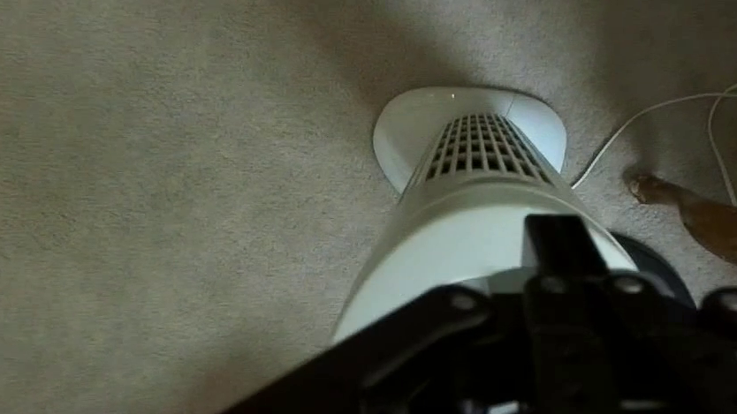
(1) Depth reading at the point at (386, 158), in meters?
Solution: 0.952 meters
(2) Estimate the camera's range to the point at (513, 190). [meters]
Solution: 0.246 meters
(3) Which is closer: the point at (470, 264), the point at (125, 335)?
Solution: the point at (470, 264)
